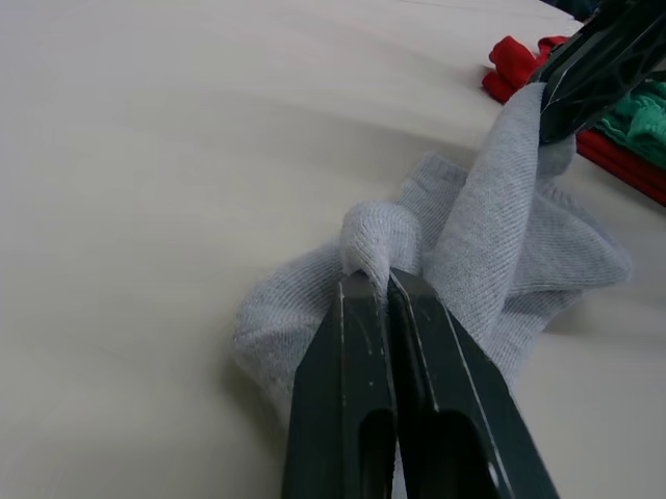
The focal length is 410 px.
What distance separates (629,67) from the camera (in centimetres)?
14.8

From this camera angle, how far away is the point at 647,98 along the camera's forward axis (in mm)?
273

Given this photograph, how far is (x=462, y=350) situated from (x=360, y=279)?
0.024 m

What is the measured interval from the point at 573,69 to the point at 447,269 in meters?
0.108

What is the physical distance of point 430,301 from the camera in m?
0.073

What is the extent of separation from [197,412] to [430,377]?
0.055 metres

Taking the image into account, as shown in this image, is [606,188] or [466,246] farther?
[606,188]

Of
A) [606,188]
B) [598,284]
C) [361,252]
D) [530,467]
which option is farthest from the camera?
[606,188]

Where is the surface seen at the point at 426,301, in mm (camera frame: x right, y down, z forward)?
(17, 9, 73)

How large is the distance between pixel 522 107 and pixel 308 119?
9.4 cm

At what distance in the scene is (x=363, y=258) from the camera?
0.088 meters

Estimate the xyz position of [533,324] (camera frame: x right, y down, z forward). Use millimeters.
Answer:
(61, 23, 124)

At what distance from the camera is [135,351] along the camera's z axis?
0.096 meters

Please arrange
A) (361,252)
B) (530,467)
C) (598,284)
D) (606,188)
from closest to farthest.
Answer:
(530,467)
(361,252)
(598,284)
(606,188)

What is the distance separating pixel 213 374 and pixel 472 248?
0.070 meters

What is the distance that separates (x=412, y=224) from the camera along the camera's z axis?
0.371 feet

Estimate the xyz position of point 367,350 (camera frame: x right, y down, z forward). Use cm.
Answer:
(0.6, 1.6, 6.3)

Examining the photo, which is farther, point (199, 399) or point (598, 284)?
point (598, 284)

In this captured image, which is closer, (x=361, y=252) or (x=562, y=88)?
(x=361, y=252)

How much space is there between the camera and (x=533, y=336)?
12.2 cm

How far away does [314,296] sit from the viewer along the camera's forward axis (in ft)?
0.339

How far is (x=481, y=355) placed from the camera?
65 mm

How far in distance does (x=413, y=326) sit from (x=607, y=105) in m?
0.140
